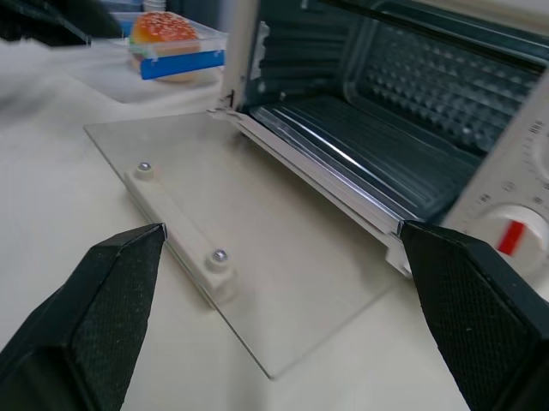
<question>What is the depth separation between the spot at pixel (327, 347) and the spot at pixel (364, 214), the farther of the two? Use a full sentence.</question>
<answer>With the spot at pixel (327, 347) set to zero depth, the spot at pixel (364, 214) sits at 2.2in.</answer>
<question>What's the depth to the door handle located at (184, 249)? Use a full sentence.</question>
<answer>The depth at the door handle located at (184, 249) is 8.4in.</answer>
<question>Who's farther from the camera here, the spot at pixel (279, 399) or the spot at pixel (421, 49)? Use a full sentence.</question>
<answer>For the spot at pixel (279, 399) versus the spot at pixel (421, 49), the deeper object is the spot at pixel (421, 49).</answer>
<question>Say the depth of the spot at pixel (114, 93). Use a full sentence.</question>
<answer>The distance between the lens and the spot at pixel (114, 93) is 17.1in.</answer>
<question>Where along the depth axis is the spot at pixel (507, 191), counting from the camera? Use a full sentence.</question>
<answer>Seen from the camera, the spot at pixel (507, 191) lies at a depth of 7.7in.</answer>
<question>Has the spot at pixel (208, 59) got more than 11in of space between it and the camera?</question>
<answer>Yes.</answer>
